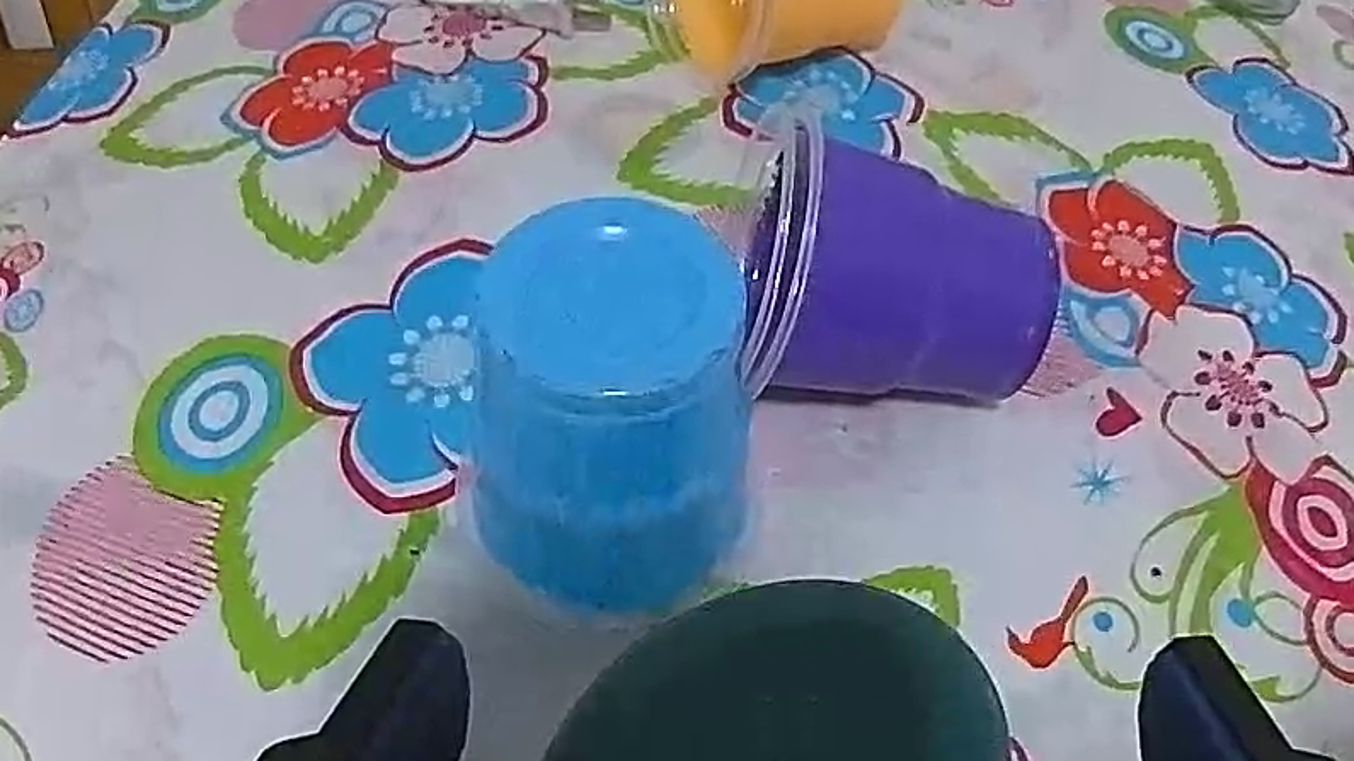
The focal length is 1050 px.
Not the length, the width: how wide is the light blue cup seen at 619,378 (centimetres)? About 5.5 centimetres.
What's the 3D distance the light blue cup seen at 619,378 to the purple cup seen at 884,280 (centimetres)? About 8.3 centimetres.
